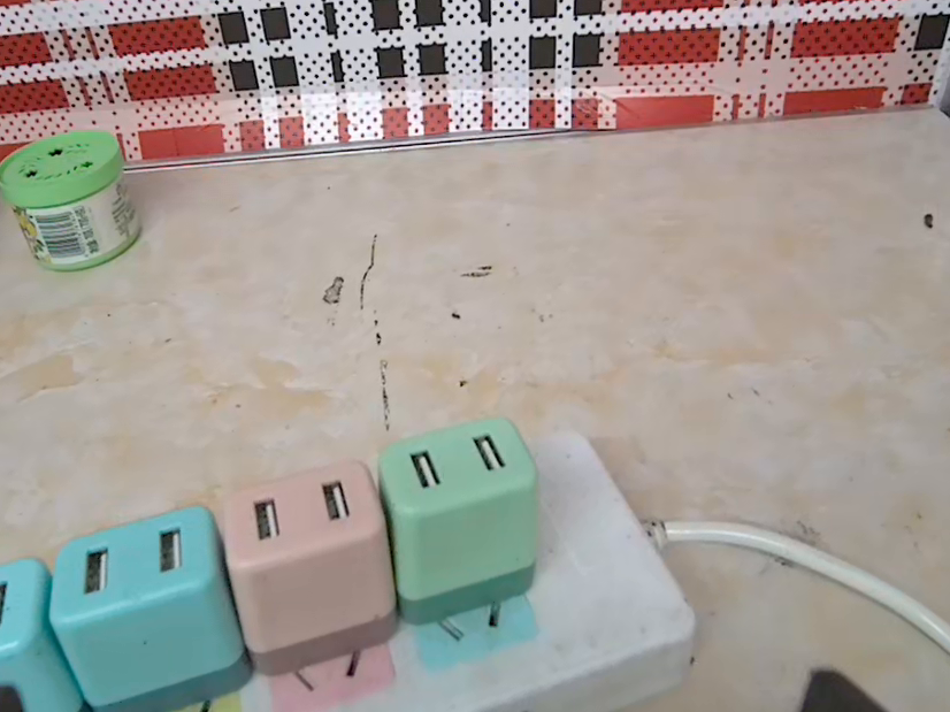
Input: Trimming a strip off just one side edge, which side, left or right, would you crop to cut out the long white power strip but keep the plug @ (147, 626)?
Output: right
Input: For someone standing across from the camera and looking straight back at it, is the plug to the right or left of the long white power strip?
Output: right
